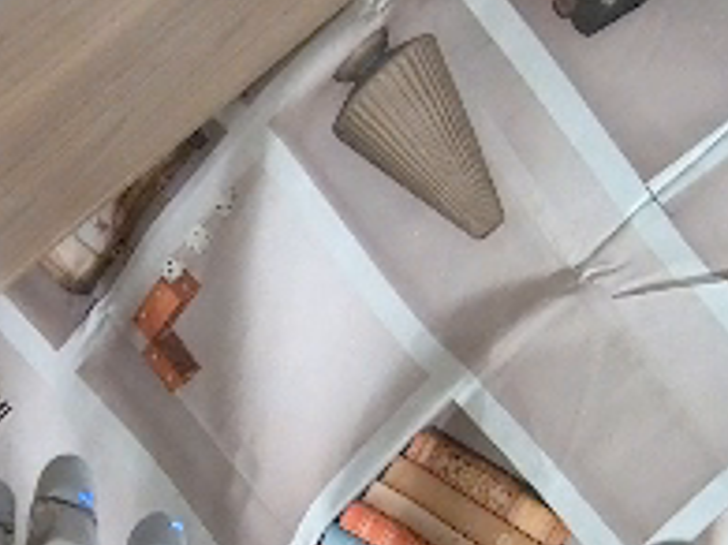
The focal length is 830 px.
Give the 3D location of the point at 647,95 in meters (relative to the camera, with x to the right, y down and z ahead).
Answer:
(0.159, -0.090, 0.579)

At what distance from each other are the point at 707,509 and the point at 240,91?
1.213ft

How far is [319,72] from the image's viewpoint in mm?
546

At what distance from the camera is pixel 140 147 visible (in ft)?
1.570

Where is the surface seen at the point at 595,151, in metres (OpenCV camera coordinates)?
(0.132, -0.062, 0.578)

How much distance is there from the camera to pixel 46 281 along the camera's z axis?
52.6 cm

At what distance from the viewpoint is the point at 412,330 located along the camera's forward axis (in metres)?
0.562

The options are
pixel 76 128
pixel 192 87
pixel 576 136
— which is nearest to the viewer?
pixel 76 128

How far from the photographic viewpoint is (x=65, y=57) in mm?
342

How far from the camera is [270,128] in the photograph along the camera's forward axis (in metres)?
0.540

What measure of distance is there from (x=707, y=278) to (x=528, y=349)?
11.5 cm

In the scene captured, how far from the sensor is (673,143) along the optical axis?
0.582 metres

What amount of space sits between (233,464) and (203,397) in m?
0.045

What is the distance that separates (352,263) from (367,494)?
13.9 centimetres

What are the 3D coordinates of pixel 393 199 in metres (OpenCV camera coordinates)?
(0.013, -0.039, 0.562)

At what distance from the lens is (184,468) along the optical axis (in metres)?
0.521

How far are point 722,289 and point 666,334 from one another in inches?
1.68

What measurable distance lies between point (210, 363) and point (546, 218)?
22.6 centimetres

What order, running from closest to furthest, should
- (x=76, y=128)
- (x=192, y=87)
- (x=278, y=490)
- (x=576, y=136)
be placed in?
(x=76, y=128), (x=192, y=87), (x=278, y=490), (x=576, y=136)

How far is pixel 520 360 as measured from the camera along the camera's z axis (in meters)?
0.557

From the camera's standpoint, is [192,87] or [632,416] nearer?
[192,87]

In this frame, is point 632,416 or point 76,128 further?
point 632,416

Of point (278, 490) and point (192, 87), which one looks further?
point (278, 490)
